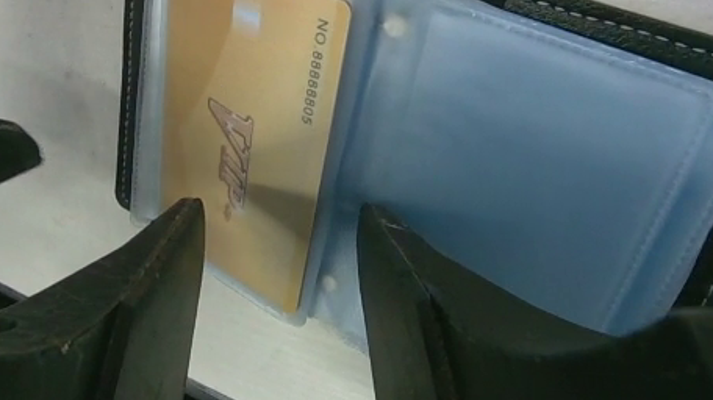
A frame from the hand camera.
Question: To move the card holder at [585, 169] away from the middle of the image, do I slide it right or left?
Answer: right

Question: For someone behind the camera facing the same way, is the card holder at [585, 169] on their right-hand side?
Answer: yes

